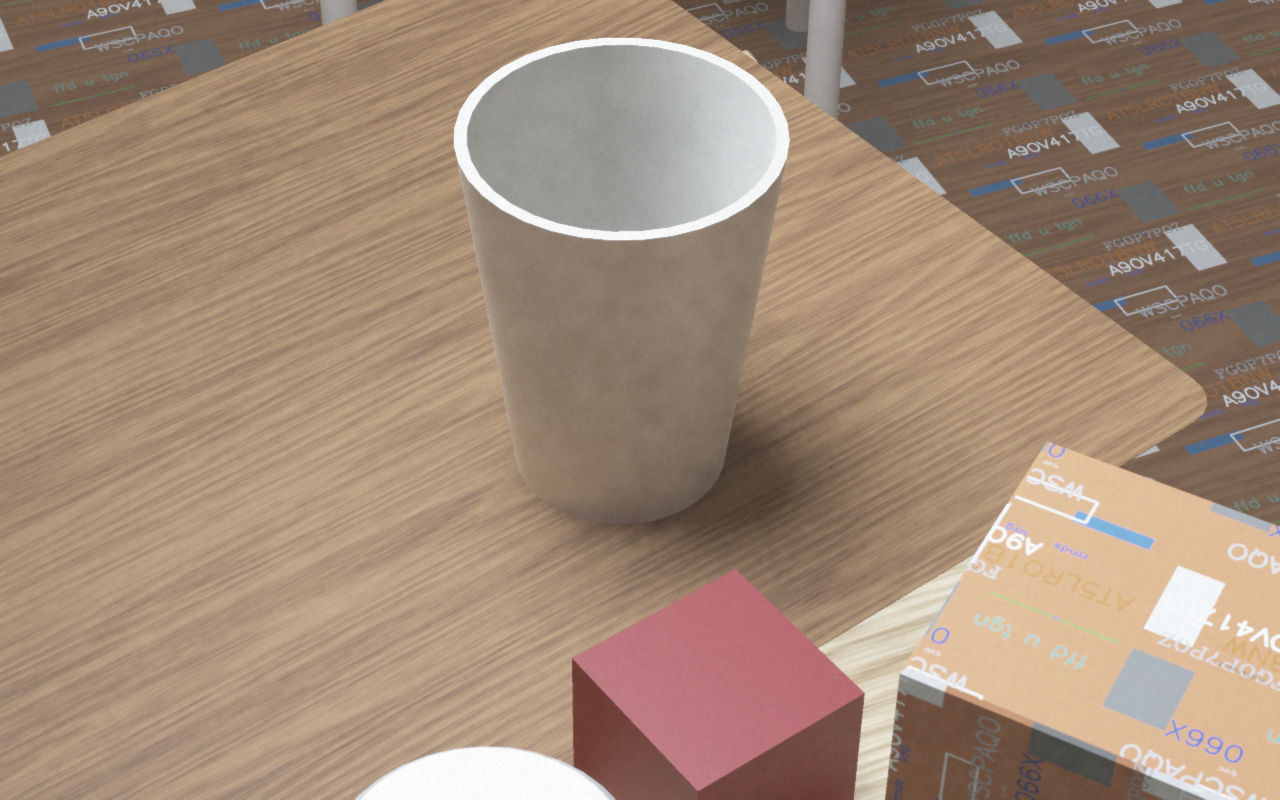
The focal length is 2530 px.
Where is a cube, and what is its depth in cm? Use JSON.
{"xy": [716, 705], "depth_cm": 56.0}
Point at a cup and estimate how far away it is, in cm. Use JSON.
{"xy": [620, 307], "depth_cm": 60.2}
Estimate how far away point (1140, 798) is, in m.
0.404
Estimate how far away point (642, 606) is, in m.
0.644
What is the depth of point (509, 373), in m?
0.643
